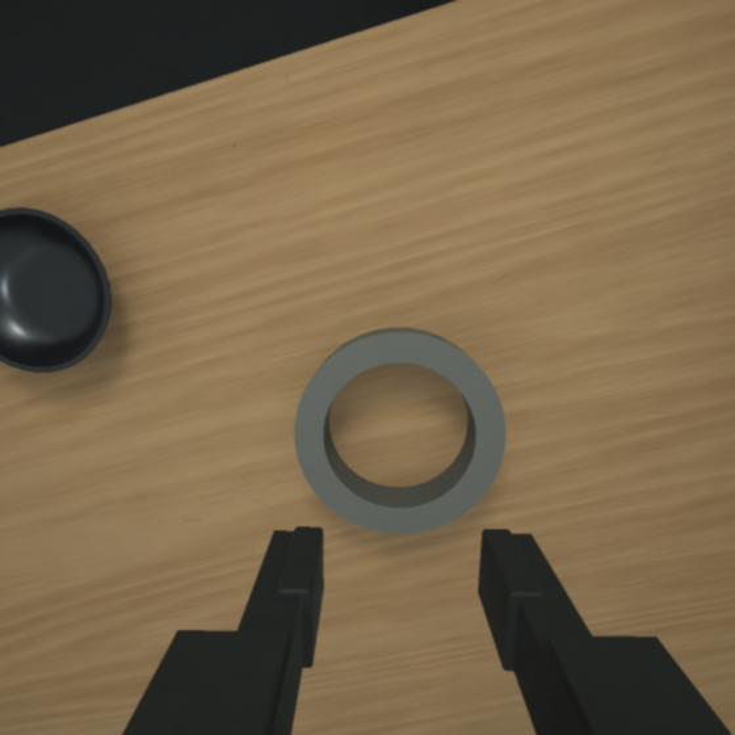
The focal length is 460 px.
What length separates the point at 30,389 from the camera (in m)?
0.256

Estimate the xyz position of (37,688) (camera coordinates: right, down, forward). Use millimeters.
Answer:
(-213, 207, 295)

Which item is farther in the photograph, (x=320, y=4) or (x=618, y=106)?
(x=320, y=4)

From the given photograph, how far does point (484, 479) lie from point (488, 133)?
17.0 cm

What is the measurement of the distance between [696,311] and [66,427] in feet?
1.134

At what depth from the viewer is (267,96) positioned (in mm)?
222

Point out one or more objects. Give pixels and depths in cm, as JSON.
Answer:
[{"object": "bowl", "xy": [49, 293], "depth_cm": 24.1}]

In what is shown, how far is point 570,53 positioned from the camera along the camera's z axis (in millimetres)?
213

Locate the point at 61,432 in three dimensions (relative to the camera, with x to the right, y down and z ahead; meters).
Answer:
(-0.175, 0.037, 0.260)

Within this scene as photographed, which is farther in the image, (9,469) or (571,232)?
(9,469)

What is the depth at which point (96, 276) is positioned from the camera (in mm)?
236

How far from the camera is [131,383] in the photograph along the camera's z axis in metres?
0.253

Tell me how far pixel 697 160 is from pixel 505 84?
99 millimetres

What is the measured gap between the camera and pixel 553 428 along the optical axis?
24.7 centimetres

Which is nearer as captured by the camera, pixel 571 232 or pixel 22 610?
pixel 571 232

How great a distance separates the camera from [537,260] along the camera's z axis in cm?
23.1

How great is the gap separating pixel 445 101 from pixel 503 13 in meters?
0.045

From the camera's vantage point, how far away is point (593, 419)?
0.245 meters
